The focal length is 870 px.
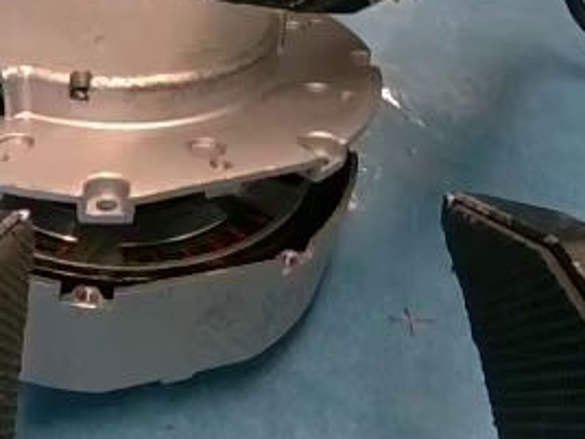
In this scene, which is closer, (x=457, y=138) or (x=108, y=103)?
(x=108, y=103)

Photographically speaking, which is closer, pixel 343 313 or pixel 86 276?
pixel 86 276

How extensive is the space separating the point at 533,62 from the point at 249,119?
169mm

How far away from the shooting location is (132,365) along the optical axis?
0.441 feet

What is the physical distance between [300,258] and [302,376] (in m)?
0.033

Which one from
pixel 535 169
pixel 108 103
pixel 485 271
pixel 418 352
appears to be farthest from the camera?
pixel 535 169

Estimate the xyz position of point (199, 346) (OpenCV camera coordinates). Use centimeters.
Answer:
(-1.5, 2.0, 13.8)

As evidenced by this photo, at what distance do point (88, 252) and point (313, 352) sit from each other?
0.059 meters

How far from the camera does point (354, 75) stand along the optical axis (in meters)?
0.152

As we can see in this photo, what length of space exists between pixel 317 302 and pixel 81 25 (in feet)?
0.240

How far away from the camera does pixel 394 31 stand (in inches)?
10.88

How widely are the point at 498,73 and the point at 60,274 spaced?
184mm

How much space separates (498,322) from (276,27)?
75mm

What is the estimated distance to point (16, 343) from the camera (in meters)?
0.102

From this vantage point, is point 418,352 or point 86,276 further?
point 418,352

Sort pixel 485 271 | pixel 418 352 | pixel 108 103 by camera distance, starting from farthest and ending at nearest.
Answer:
pixel 418 352 → pixel 108 103 → pixel 485 271

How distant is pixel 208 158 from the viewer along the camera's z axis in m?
0.129

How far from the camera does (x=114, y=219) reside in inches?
4.75

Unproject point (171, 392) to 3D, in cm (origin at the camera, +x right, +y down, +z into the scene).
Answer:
(-2.2, 3.0, 15.4)

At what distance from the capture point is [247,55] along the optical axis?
14.3 cm

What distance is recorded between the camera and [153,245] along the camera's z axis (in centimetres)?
12.9

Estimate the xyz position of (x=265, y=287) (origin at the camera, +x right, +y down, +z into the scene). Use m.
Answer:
(-0.005, 0.011, 0.138)

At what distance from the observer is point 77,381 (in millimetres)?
133
